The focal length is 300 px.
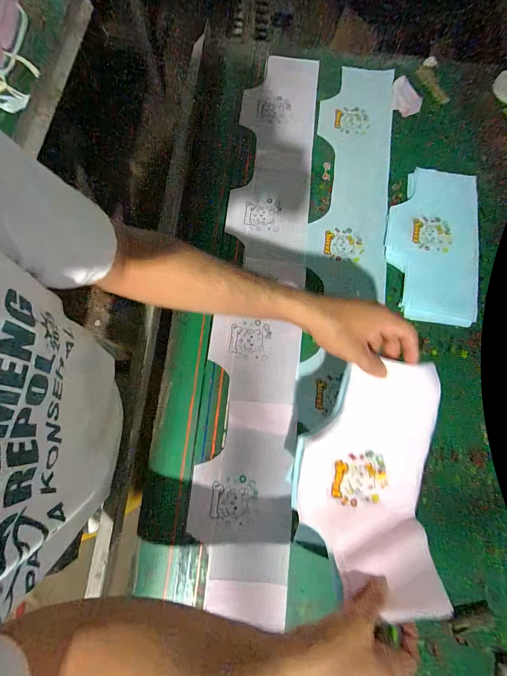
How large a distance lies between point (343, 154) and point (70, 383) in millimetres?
707

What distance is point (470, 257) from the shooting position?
1.890 feet

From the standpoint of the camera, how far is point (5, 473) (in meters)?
0.23

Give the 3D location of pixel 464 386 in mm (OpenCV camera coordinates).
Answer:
(391, 90, 560)

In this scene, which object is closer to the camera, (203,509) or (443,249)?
(203,509)

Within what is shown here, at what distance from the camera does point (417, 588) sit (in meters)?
0.36

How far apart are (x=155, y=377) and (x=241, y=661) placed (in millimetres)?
386

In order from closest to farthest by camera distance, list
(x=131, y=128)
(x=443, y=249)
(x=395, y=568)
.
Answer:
(x=395, y=568) < (x=443, y=249) < (x=131, y=128)

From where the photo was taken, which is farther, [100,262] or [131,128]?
[131,128]

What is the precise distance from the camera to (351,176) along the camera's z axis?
66.3 centimetres

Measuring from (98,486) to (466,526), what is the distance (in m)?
0.59

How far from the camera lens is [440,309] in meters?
0.58

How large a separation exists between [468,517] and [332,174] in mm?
710

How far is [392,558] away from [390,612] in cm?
5.3

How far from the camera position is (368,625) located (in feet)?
1.05

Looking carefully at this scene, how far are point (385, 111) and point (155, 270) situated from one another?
2.237 feet

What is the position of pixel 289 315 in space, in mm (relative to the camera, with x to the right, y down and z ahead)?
(42, -27, 355)

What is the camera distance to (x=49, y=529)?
0.27m

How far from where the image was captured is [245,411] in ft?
1.75

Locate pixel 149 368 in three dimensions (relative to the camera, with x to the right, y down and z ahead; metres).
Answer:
(-0.187, 0.055, 0.543)

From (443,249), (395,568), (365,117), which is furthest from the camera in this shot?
(365,117)

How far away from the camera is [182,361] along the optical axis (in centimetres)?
54.8

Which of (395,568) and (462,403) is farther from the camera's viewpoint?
(462,403)
